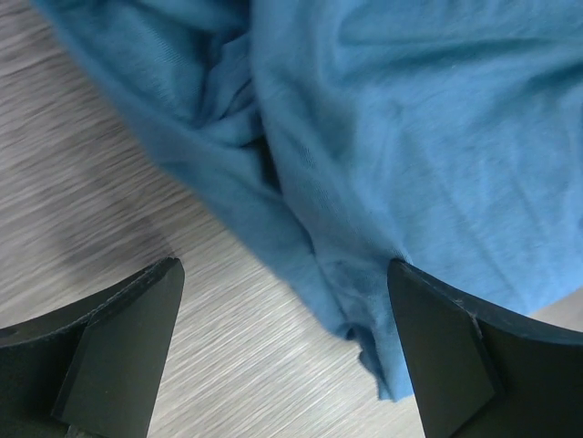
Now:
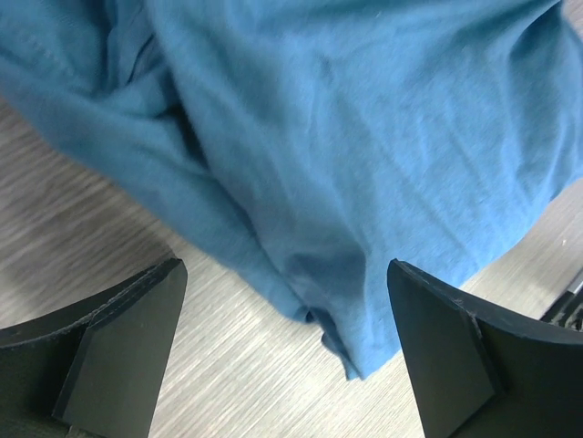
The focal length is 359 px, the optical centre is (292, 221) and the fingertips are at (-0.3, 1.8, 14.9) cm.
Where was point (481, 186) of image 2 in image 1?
[540, 231]
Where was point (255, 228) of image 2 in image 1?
[314, 247]
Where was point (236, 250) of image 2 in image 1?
[293, 264]
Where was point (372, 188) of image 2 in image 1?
[427, 221]
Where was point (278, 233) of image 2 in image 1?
[332, 255]
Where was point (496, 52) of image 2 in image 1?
[570, 100]
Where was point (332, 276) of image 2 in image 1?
[378, 294]
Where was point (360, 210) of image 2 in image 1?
[412, 239]
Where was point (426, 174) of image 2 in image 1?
[484, 214]
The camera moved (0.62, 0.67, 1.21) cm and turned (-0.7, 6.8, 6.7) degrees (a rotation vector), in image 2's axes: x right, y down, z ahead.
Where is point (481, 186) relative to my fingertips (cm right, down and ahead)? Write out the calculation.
In image 1: (540, 231)
Lens distortion: small
Corrected for the turn = (540, 231) rotated by (0.7, -6.8, -6.7) degrees = (481, 201)
Disparity in y = 201 − 186 = 15 px
Pixels from centre = 201 − 221 = -20 px
Depth = (focal length × move down − pixels from centre × move ahead) ÷ disparity = (359 × 0.67 − (-20) × 1.21) ÷ 15 = (240.53 − (-24.2)) ÷ 15 = 264.73 ÷ 15 = 17.6 cm
Right of the camera = (x − centre x) × depth ÷ focal length = (481 − 292) × 17.6 ÷ 359 = 9.3 cm
Down from the camera = (y − centre y) × depth ÷ focal length = (186 − 221) × 17.6 ÷ 359 = -1.7 cm
Offset = (right, down, depth) − fingertips = (9.3, -1.7, 17.6) − (-0.3, 1.8, 14.9) = (9.6, -3.5, 2.7) cm
Is that point where the fingertips would close? no
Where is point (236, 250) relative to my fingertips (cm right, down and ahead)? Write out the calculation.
In image 1: (293, 264)
Lens distortion: small
Corrected for the turn = (293, 264) rotated by (0.7, -6.8, -6.7) degrees = (255, 262)
Disparity in x = 255 − 236 = 19 px
Pixels from centre = 255 − 292 = -37 px
Depth = (focal length × move right − pixels from centre × move ahead) ÷ disparity = (359 × 0.62 − (-37) × 1.21) ÷ 19 = (222.58 − (-44.77)) ÷ 19 = 267.35 ÷ 19 = 14.1 cm
Right of the camera = (x − centre x) × depth ÷ focal length = (236 − 292) × 14.1 ÷ 359 = -2.2 cm
Down from the camera = (y − centre y) × depth ÷ focal length = (250 − 221) × 14.1 ÷ 359 = 1.1 cm
Offset = (right, down, depth) − fingertips = (-2.2, 1.1, 14.1) − (-0.3, 1.8, 14.9) = (-1.9, -0.7, -0.8) cm
Is that point where the fingertips would close? maybe
